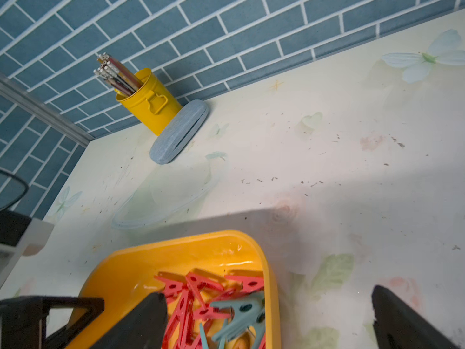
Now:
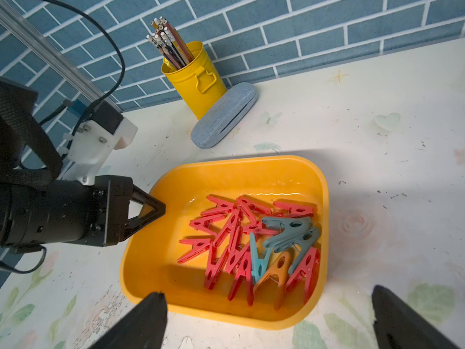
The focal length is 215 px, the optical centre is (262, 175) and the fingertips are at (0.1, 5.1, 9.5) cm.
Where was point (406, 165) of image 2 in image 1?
[324, 156]
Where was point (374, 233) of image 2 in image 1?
[297, 218]
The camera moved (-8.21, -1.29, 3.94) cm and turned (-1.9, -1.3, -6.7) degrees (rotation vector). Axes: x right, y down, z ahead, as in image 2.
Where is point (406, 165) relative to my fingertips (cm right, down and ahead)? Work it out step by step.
In image 1: (324, 156)
Lens distortion: small
With the camera's turn undone = (324, 156) rotated by (1.9, 1.3, 6.7) degrees = (332, 156)
Disparity in x = 332 − 406 = -74 px
Pixels from centre = 332 − 262 = 70 px
Depth = (focal length × move right − pixels from centre × move ahead) ÷ disparity = (215 × (-8.21) − 70 × 3.94) ÷ (-74) = (-1765.15 − 275.8) ÷ (-74) = -2040.95 ÷ (-74) = 27.6 cm
Right of the camera = (x − centre x) × depth ÷ focal length = (406 − 262) × 27.6 ÷ 215 = 18.5 cm
Down from the camera = (y − centre y) × depth ÷ focal length = (165 − 175) × 27.6 ÷ 215 = -1.3 cm
From the fingertips = (right, down, depth) − fingertips = (18.5, -1.3, 27.6) − (0.1, 5.1, 9.5) = (18.4, -6.4, 18.1) cm
If I closed now, would that point be between the fingertips? no
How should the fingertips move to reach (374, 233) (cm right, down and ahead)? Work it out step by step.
In image 1: (297, 218)
Lens distortion: small
With the camera's turn undone = (297, 218) rotated by (1.9, 1.3, 6.7) degrees = (297, 215)
Disparity in x = 297 − 374 = -77 px
Pixels from centre = 297 − 262 = 35 px
Depth = (focal length × move right − pixels from centre × move ahead) ÷ disparity = (215 × (-8.21) − 35 × 3.94) ÷ (-77) = (-1765.15 − 137.9) ÷ (-77) = -1903.05 ÷ (-77) = 24.7 cm
Right of the camera ≈ 12.8 cm
Down from the camera ≈ 6.2 cm
From the fingertips = (right, down, depth) − fingertips = (12.8, 6.2, 24.7) − (0.1, 5.1, 9.5) = (12.7, 1.1, 15.2) cm
If I closed now, would that point be between the fingertips? no
